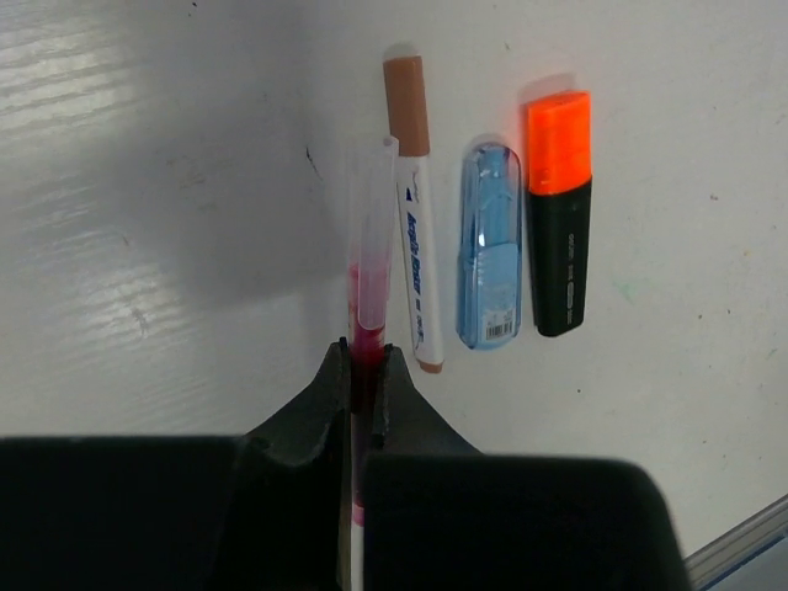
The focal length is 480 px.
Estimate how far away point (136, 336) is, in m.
0.160
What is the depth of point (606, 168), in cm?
20.8
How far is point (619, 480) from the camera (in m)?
0.033
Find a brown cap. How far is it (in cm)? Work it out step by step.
Position in the image: (403, 74)
Edge pixels: (402, 58), (412, 155)
Apparent size = √((412 - 402)² + (155 - 58)²) = 98 px
Physical size ≈ 3.0 cm
Distance = focal length × physical size / apparent size = 480 × 3.0 / 98 = 14.7 cm
